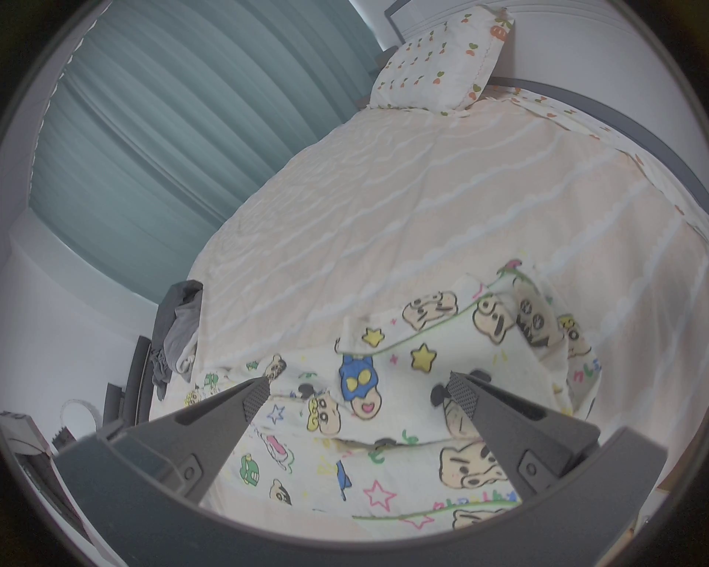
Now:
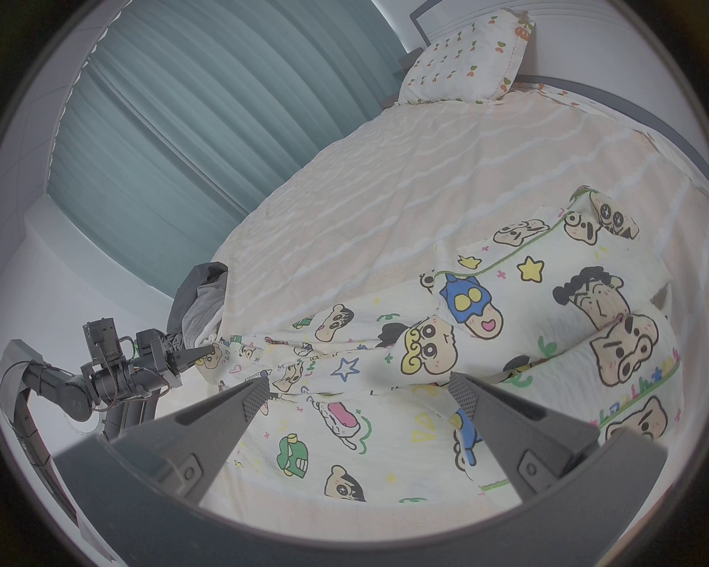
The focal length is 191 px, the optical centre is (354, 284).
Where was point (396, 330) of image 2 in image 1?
[308, 391]
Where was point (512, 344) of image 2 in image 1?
[382, 428]
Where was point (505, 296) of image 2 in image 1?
[390, 383]
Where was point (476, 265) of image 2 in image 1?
[378, 341]
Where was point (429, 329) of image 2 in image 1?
[322, 402]
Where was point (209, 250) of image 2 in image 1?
[189, 257]
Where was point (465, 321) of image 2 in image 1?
[351, 400]
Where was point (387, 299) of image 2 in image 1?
[310, 358]
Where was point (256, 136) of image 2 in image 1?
[230, 142]
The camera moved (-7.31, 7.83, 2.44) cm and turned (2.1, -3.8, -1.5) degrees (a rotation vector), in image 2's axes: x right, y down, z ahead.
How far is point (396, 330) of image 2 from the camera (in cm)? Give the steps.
In image 1: (308, 391)
Lens distortion: too large to triangulate
Estimated depth ≈ 15.3 cm
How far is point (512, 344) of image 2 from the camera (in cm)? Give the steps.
In image 1: (382, 428)
Lens distortion: too large to triangulate
Estimated depth ≈ 9.6 cm
